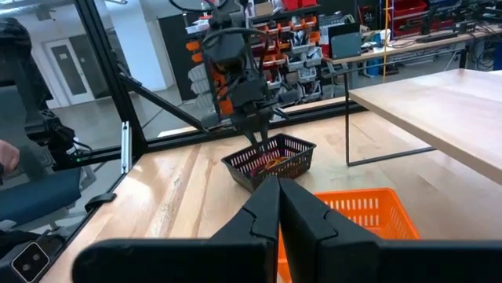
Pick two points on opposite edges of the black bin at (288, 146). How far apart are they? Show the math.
Physical span ≈ 17.0 cm
Opposite edges: (233, 179), (313, 144)
Span in the image = √((313 − 233)² + (179 − 144)²) = 87 px
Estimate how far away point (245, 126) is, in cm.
46.2
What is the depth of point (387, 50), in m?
2.134
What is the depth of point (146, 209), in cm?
48.7
